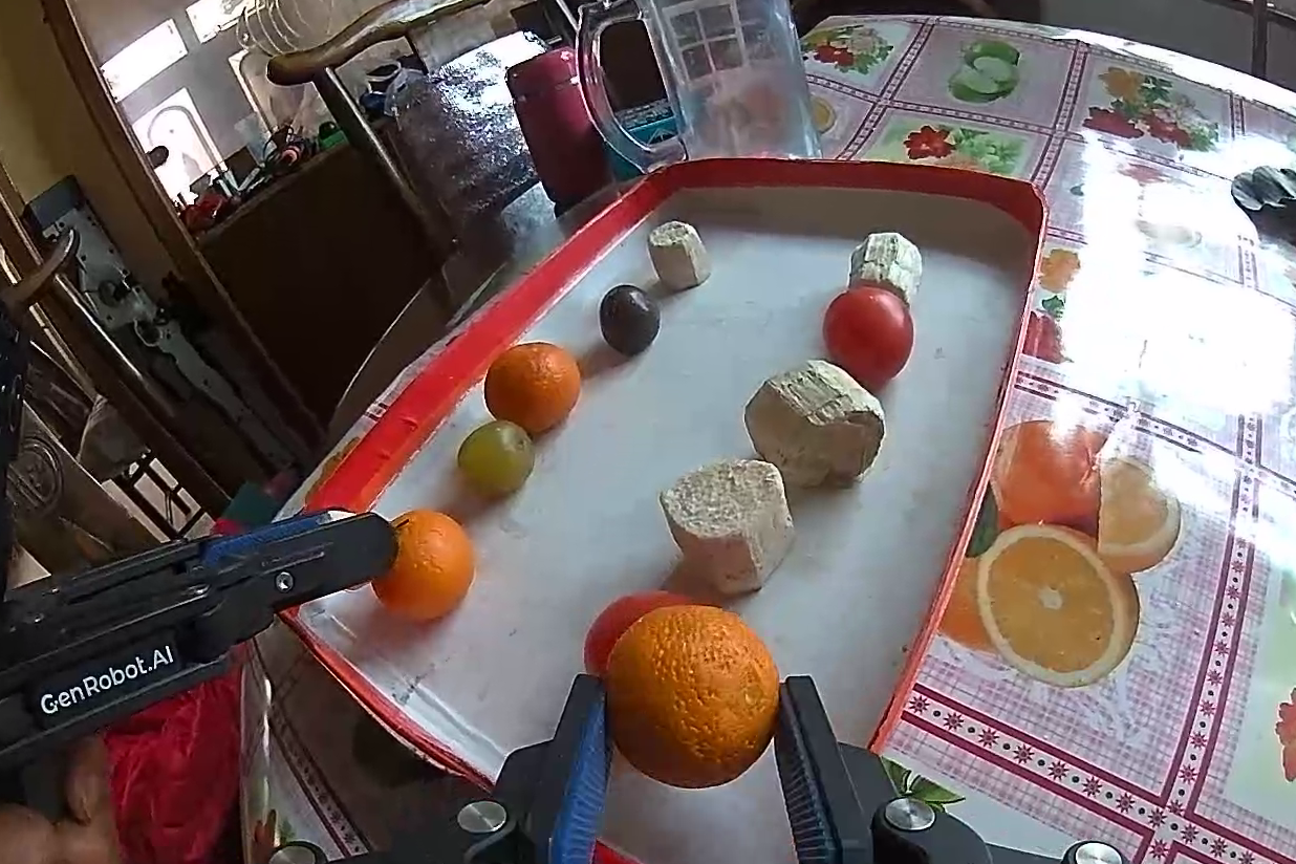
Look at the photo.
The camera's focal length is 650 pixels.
### If an ultrasonic sensor beside the lens pinged both, which echo would return first: the green grape at pixel column 494, row 456 or the orange at pixel column 692, row 678?
The orange.

### Which of the orange at pixel column 692, row 678 or the green grape at pixel column 494, row 456 could the wrist camera touch with a shorter straight move?
The orange.

### Pushing the green grape at pixel column 494, row 456 away from the orange at pixel column 692, row 678: left or right, camera view?
Left.

### Which way, right or left in the image, would the green grape at pixel column 494, row 456 be shoved if the red tomato at pixel column 867, row 328 were pushed straight into it?
Left.

### Reading the photo left to right like a line of English text, do you come to the red tomato at pixel column 867, row 328 before or after the photo's centre?
After.

